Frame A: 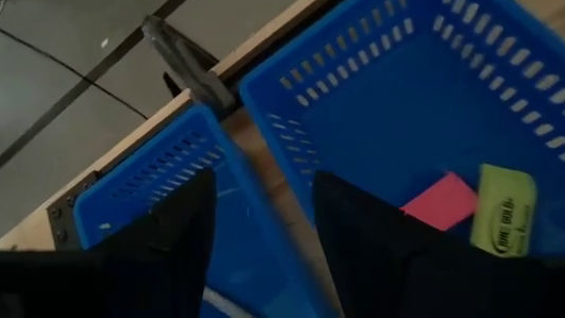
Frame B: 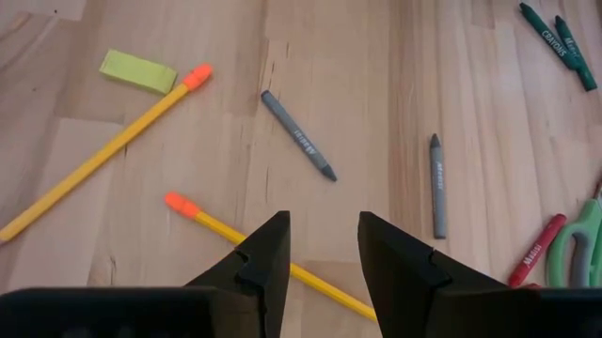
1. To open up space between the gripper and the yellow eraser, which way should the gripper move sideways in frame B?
Right.
